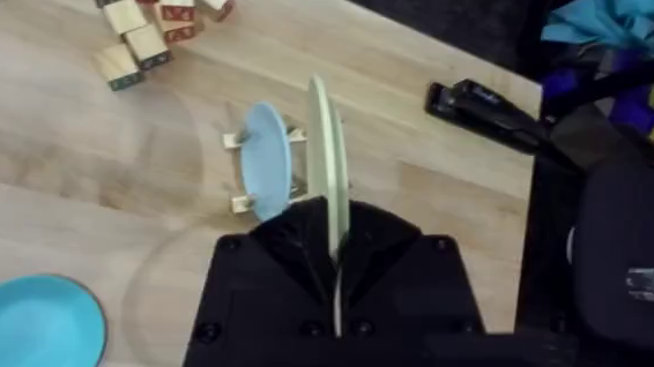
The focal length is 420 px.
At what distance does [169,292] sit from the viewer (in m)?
0.420

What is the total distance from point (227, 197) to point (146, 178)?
8.1 centimetres

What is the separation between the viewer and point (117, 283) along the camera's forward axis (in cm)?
40.6

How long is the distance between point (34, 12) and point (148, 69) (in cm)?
11.4

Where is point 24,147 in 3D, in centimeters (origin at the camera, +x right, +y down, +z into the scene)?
(-28.0, -3.4, 39.5)

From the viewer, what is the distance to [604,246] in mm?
1169

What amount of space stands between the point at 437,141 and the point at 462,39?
1.459m

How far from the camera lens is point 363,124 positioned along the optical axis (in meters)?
0.518

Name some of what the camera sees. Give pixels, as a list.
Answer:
- cream-yellow plate (326, 154)

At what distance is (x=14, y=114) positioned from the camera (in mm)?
395

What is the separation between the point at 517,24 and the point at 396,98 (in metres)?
1.727

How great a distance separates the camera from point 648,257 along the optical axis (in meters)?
1.207

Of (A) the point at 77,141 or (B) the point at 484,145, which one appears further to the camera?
(B) the point at 484,145

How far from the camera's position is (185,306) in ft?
1.387

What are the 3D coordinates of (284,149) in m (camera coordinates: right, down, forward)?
(-0.036, -0.029, 0.358)

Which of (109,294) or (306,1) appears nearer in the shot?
(109,294)

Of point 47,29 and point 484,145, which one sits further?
point 484,145

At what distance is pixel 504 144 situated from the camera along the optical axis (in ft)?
1.932
